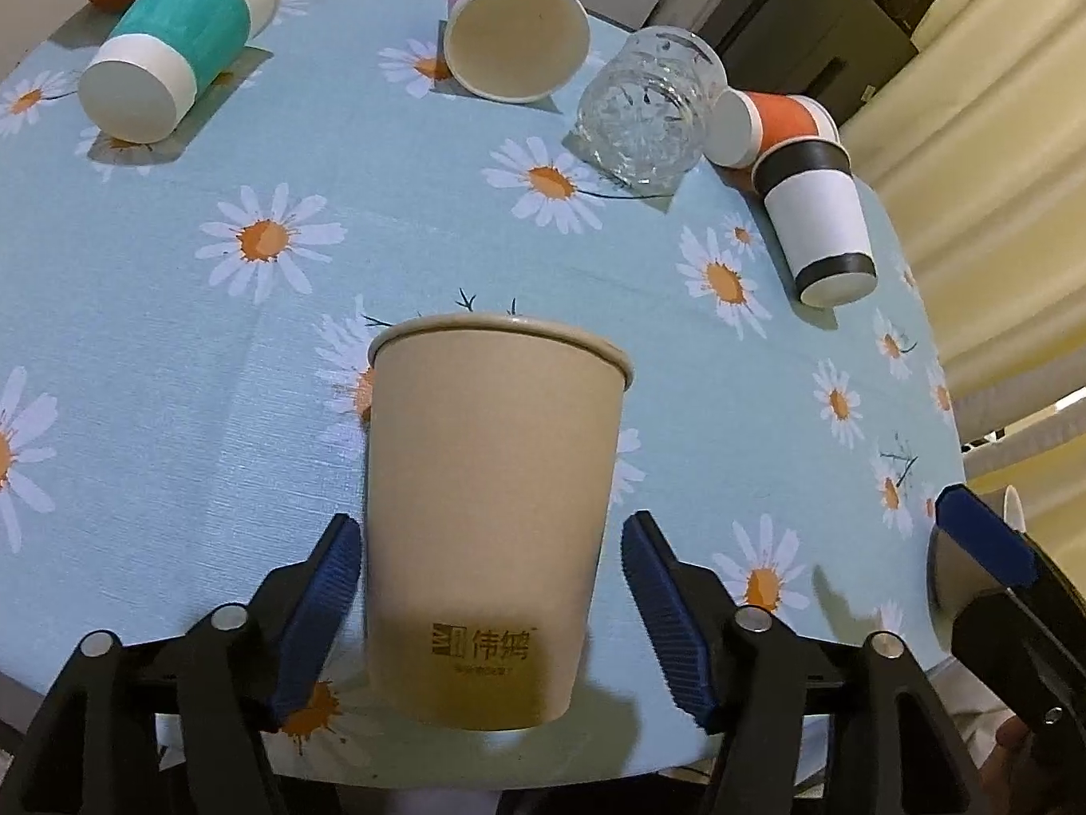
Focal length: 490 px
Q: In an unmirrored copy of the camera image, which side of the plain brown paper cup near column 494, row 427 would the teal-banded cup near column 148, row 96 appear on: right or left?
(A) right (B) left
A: B
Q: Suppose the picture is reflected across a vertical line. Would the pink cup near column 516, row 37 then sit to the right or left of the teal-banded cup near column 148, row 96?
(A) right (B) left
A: B
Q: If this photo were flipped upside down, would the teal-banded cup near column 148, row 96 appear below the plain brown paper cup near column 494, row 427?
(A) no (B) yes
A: B
